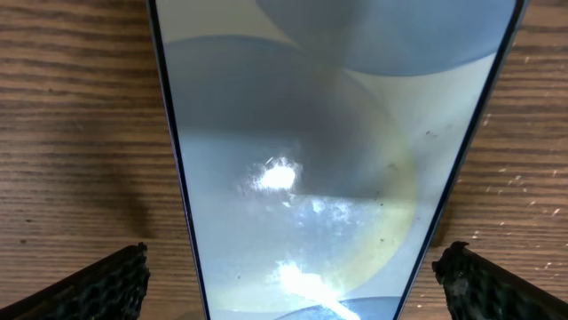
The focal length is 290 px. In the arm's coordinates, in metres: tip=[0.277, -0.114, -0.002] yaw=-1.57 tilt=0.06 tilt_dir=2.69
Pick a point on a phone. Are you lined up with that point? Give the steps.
Phone: at (326, 92)
Spot straight below the gripper: (282, 250)
Offset right in the image ~ 0.011 m
Offset up in the image ~ 0.055 m
Image right, in the arm's axes = (cos(yaw), sin(yaw)) = (cos(-1.57), sin(-1.57)) = (0.001, -1.000)
Image up, in the arm's axes = (-sin(yaw), cos(yaw)) = (1.000, 0.001)
Move = offset right * image right + offset up * image up = 0.011 * (0.001, -1.000) + 0.055 * (1.000, 0.001) = (0.055, -0.011) m
New position = tip + move = (0.277, -0.114) + (0.055, -0.011) = (0.332, -0.125) m
Distance to move = sqrt(0.055**2 + (-0.011)**2) = 0.056 m
Lined up (within 0.02 m)? 0.056 >= 0.02, so no
